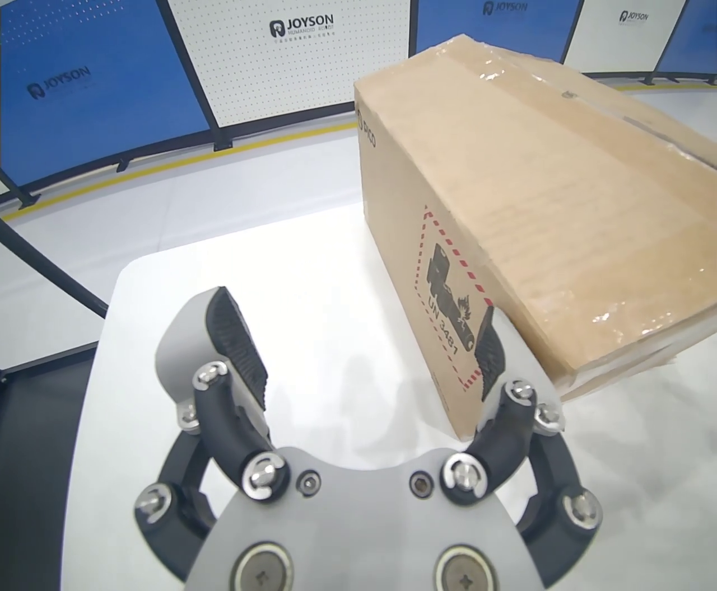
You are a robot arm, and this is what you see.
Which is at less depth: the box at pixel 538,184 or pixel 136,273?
Depth-wise, of the box at pixel 538,184 and pixel 136,273, the nearer is the box at pixel 538,184.
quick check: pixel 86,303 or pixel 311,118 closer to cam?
Looking at pixel 86,303 and pixel 311,118, what sits nearer the lens is pixel 86,303.
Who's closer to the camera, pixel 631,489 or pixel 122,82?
Weighing pixel 631,489 against pixel 122,82 for camera distance, the nearer is pixel 631,489.
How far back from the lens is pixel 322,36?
The range from the camera to pixel 322,36 is 167.9 cm.
